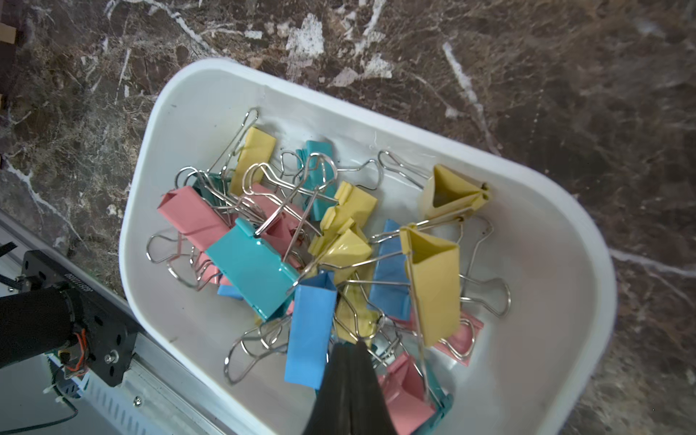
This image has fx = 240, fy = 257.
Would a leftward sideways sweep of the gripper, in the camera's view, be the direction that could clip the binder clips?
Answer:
yes
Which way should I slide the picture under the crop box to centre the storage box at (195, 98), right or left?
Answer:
right
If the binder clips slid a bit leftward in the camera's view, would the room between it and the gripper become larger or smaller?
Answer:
larger
